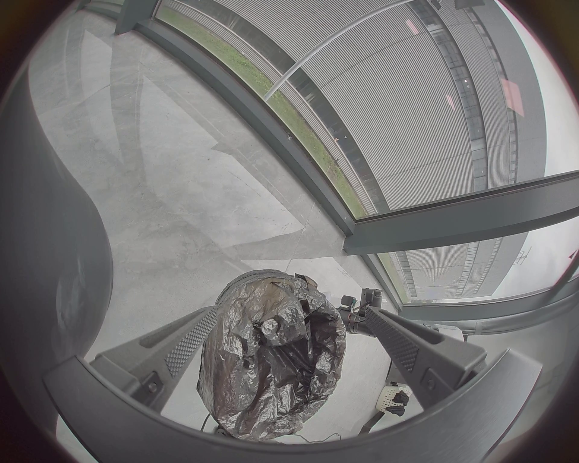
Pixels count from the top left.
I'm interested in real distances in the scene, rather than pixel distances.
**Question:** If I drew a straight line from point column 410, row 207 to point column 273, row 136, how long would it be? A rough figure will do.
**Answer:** 61 cm

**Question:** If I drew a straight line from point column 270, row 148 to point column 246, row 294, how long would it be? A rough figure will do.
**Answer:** 51 cm

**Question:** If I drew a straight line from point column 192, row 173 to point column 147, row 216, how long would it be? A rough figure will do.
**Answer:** 15 cm

